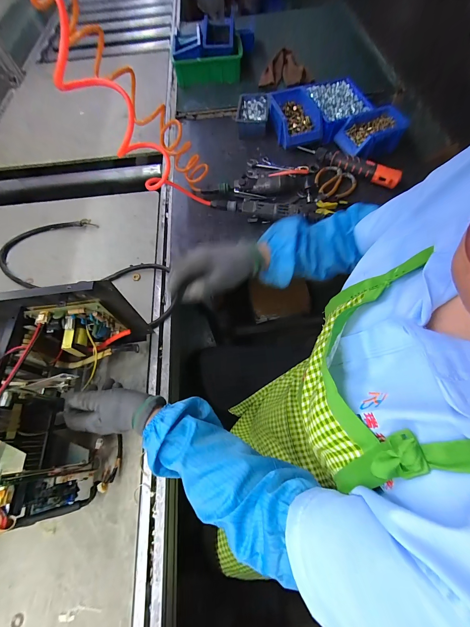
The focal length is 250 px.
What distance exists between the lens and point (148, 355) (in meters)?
0.505

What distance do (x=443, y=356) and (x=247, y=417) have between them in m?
0.481

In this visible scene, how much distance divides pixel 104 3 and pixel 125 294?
1.647m

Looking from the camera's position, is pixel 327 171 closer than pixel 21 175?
Yes

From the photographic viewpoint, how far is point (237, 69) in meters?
0.874

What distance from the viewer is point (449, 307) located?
19.6cm

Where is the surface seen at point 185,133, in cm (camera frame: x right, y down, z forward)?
(-15.8, -57.9, 79.7)

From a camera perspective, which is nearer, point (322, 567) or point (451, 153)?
point (322, 567)

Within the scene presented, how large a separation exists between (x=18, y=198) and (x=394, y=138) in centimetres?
113.3

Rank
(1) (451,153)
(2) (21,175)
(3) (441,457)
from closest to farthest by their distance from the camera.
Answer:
(3) (441,457) → (2) (21,175) → (1) (451,153)

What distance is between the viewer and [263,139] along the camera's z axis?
2.526 feet

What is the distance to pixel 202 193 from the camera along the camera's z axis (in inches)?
25.93

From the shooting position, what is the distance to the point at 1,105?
0.961 m

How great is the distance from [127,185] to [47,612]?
973 millimetres

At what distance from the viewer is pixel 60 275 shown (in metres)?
0.588

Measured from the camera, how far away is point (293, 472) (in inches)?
12.37

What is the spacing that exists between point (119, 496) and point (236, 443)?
0.226m

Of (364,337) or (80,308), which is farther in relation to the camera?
(80,308)

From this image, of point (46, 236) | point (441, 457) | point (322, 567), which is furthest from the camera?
point (46, 236)

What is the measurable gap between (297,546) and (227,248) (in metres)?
0.362

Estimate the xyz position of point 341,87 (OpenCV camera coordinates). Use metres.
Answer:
(0.318, -0.670, 0.734)

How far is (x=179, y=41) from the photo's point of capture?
866 millimetres

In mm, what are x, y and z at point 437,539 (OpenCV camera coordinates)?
(105, 118, 129)
